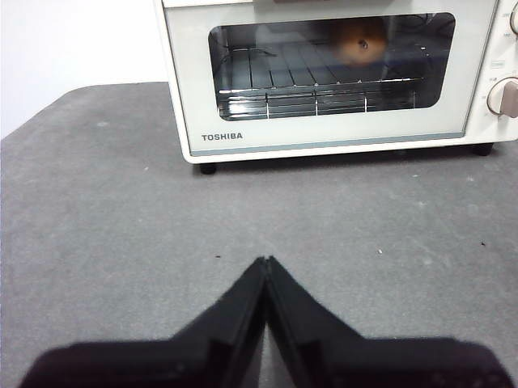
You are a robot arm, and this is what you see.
gap fingertips the oven at x=324, y=137 = 28 cm
